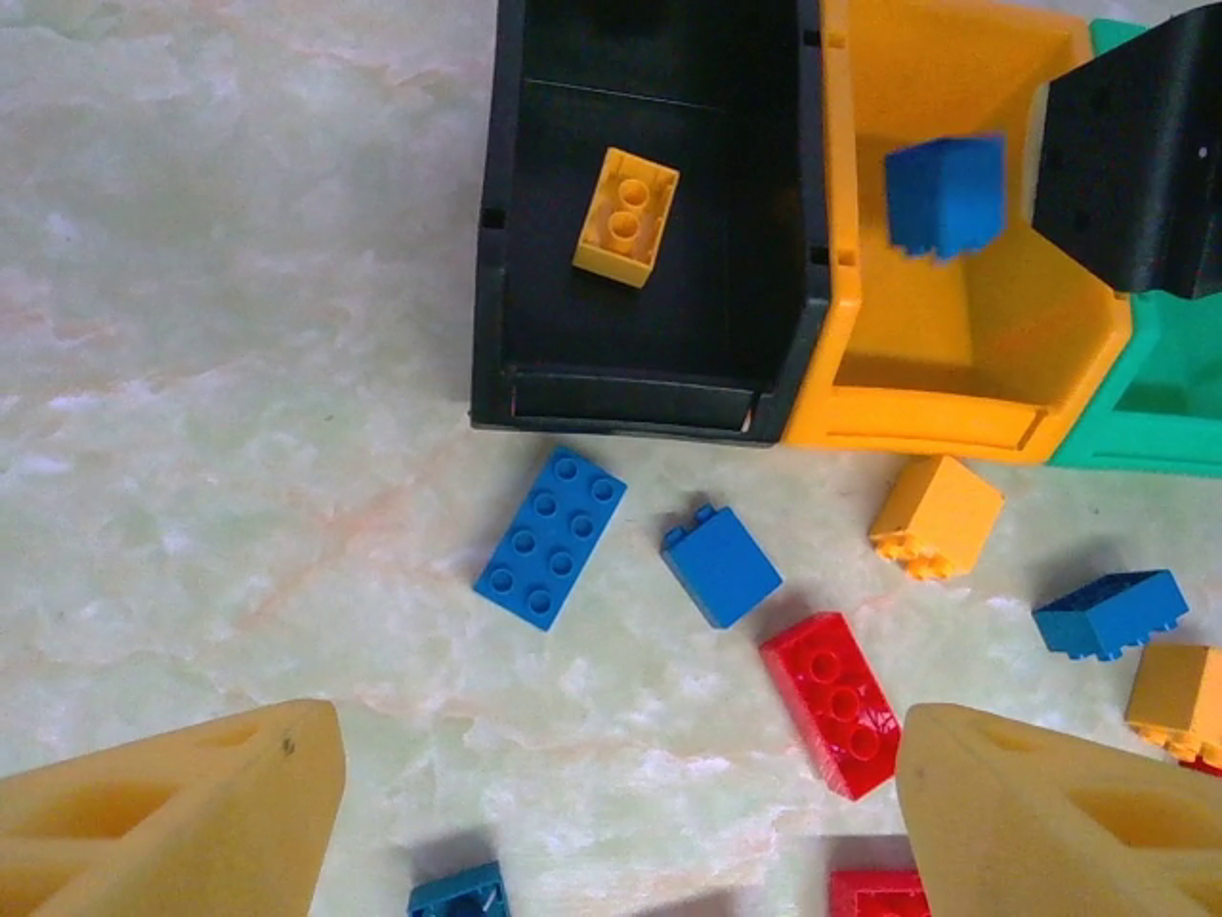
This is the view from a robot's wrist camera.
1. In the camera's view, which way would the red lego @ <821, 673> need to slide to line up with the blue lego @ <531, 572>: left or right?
left
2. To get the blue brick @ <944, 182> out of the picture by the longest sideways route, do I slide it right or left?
left
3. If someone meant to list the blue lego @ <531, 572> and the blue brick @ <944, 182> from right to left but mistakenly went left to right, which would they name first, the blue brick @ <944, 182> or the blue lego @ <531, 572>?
the blue lego
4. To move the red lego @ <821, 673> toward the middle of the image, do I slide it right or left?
left
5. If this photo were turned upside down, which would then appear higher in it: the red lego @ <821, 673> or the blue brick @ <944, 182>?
the red lego
